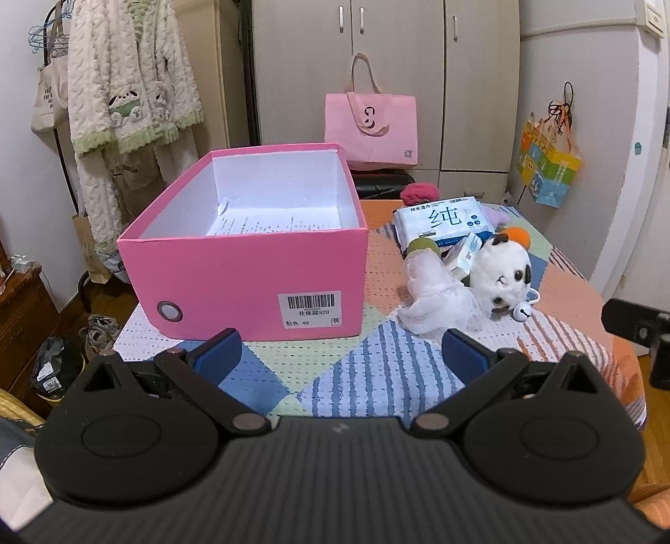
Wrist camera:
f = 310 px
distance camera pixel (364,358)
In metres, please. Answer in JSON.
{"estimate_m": 0.256}
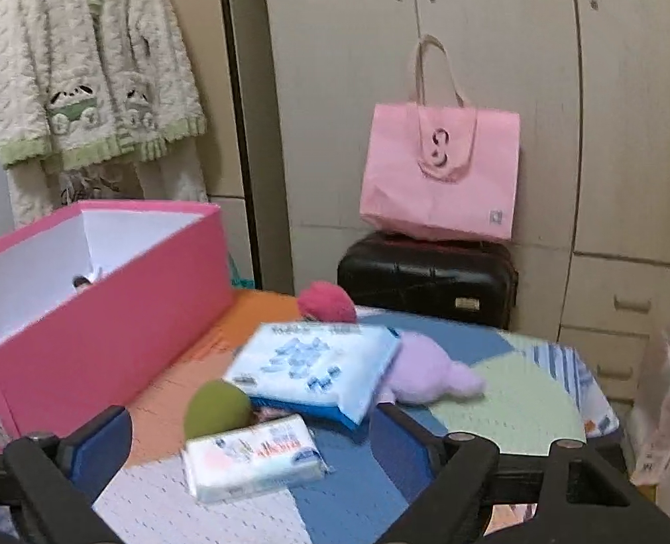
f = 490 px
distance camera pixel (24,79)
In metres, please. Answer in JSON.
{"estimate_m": 0.852}
